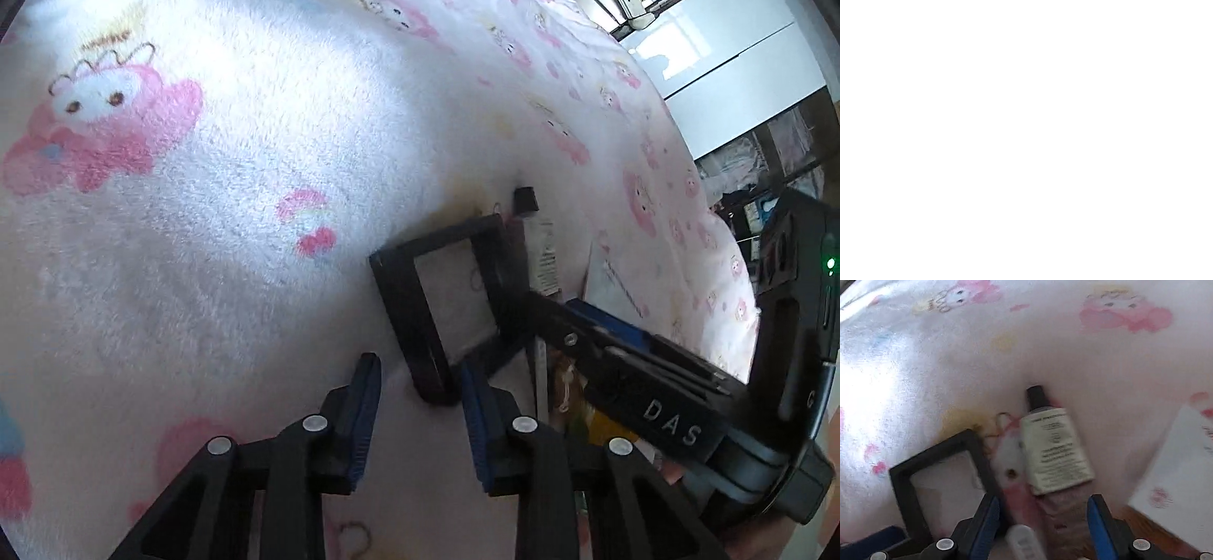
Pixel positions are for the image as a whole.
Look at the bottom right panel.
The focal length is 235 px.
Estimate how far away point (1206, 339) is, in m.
0.160
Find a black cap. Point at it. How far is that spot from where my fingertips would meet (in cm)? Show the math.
Where the fingertips would meet: at (1044, 502), depth ~ 12.9 cm
Black cap: at (1037, 398), depth ~ 15.0 cm
Forward = object depth - fingertip depth = 15.0 - 12.9 = 2.1 cm
Right of the fingertips ~ -0.4 cm
Down from the fingertips ~ -6.2 cm
Distance = sqrt(forward**2 + right**2 + down**2) = sqrt(2.1**2 + (-0.4)**2 + (-6.2)**2) = 6.6 cm
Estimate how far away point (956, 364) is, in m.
0.159
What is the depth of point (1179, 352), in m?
0.158
